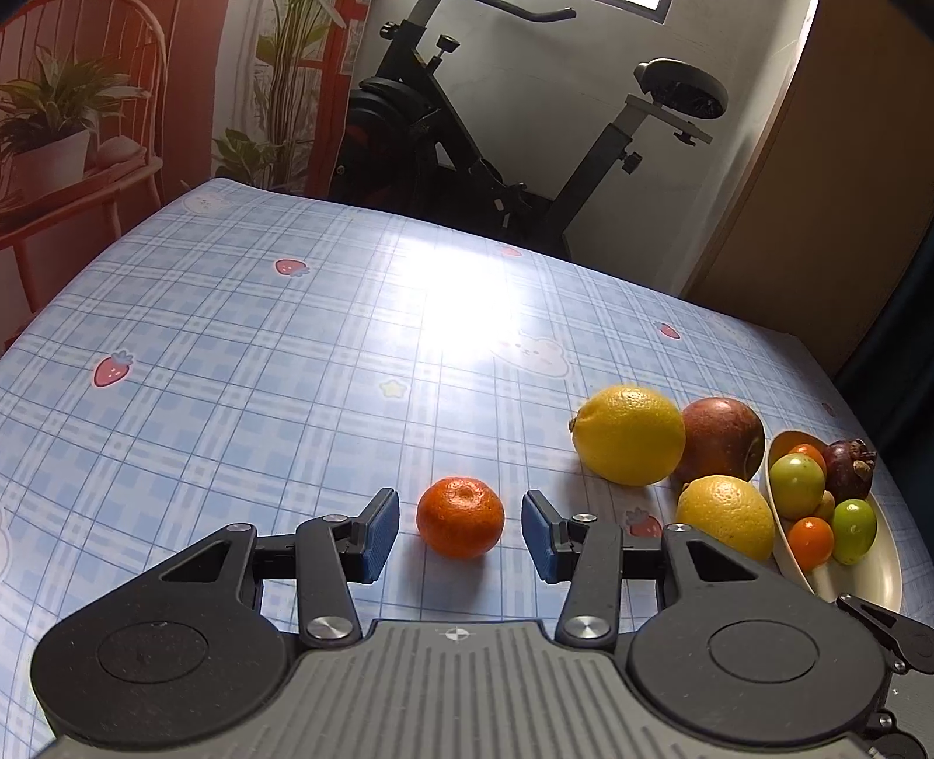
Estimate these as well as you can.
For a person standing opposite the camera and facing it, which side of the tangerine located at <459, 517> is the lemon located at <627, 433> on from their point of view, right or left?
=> left
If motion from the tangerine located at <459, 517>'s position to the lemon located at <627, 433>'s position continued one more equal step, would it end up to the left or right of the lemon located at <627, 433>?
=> right
